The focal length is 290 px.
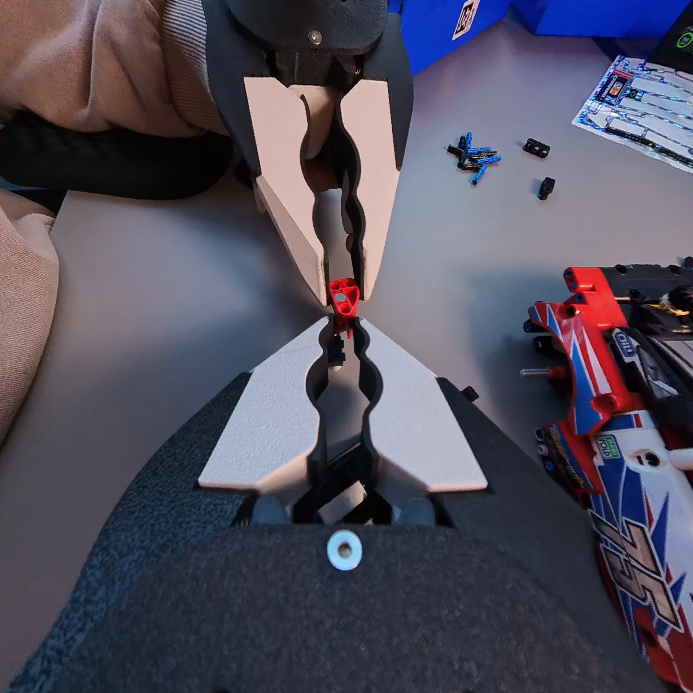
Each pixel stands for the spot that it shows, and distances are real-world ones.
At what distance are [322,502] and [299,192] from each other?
145 millimetres

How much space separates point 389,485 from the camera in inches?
2.82

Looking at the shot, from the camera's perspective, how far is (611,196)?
10.23 inches

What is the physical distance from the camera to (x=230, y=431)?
2.97 inches

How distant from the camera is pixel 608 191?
26.2cm

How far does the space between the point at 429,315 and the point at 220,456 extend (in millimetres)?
161

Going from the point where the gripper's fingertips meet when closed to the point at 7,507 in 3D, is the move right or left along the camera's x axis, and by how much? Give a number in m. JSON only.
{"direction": "left", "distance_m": 0.162}

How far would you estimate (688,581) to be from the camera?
0.107 meters

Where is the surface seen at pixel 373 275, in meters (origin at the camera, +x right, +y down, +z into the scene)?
(0.014, -0.036, 0.148)

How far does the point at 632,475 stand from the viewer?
12.4cm

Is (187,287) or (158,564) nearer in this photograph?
(158,564)

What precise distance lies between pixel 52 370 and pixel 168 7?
22.6cm

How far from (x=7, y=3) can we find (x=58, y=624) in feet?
1.166

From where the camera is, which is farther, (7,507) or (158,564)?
(7,507)

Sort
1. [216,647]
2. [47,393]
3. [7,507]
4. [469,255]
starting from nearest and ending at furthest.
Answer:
[216,647]
[7,507]
[47,393]
[469,255]

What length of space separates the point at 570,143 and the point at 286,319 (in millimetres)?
336

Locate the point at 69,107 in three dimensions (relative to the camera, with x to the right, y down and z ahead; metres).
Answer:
(-0.211, -0.182, 0.221)

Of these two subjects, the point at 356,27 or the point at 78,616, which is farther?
the point at 356,27

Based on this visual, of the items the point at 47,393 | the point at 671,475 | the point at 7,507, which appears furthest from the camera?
the point at 47,393

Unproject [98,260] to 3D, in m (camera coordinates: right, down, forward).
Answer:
(-0.171, -0.059, 0.200)

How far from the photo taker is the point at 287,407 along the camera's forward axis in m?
0.083

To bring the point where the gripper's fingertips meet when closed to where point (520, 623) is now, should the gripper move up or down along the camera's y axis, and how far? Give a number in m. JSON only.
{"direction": "down", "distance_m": 0.054}

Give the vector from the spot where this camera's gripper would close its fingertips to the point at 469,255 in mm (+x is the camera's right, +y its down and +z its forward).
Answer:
(94, -55, 69)

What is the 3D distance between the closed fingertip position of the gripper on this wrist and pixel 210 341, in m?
0.090

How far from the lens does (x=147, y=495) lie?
0.200 feet

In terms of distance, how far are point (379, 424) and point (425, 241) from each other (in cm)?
18.7

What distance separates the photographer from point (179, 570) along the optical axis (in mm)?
47
